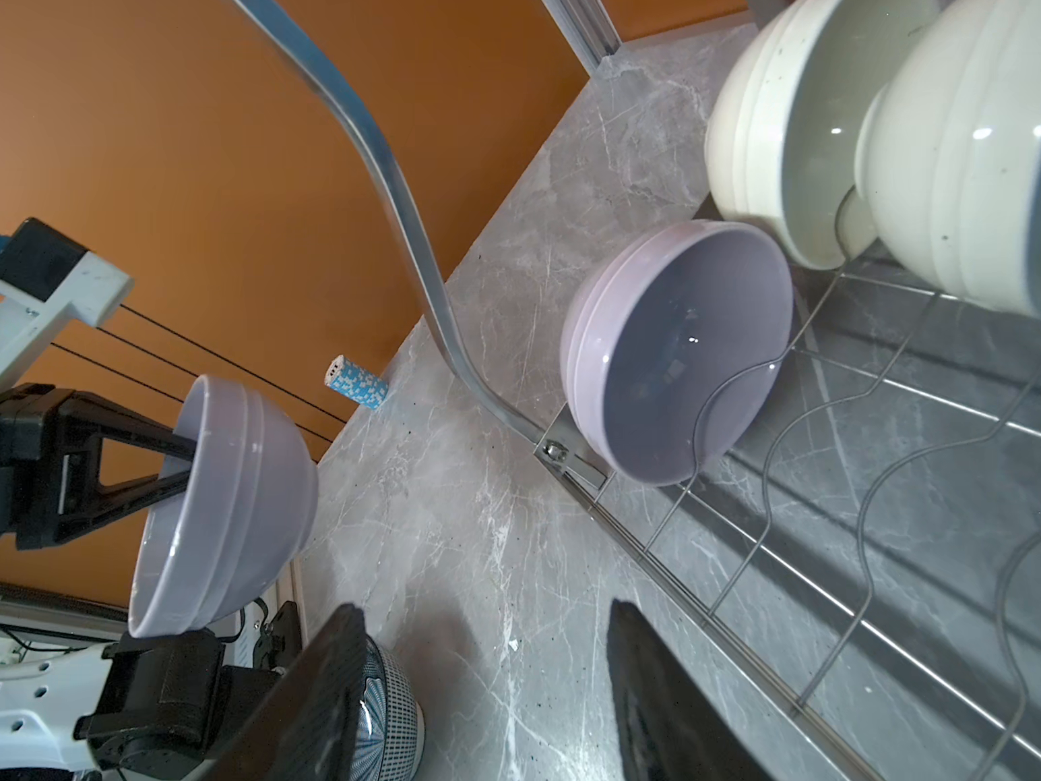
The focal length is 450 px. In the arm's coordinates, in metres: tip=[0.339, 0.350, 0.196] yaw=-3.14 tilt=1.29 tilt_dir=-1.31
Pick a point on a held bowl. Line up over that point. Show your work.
Held bowl: pixel (232, 505)
Where the gripper would land: (766, 724)
Offset right in the picture ~ -0.137 m
Offset up in the picture ~ 0.064 m
Picture right, in the arm's axes = (cos(yaw), sin(yaw)) = (cos(-3.14), sin(-3.14)) = (-1.000, -0.002)
Picture up, in the arm's axes = (-sin(yaw), cos(yaw)) = (0.002, -1.000)
Move = offset right * picture right + offset up * picture up = -0.137 * (-1.000, -0.002) + 0.064 * (0.002, -1.000) = (0.137, -0.064) m
Goal = tip + move = (0.339, 0.350) + (0.137, -0.064) = (0.476, 0.286) m
Distance to move = sqrt(0.137**2 + (-0.064)**2) = 0.151 m
Lined up before the move (within 0.02 m)? 0.151 >= 0.02, so no
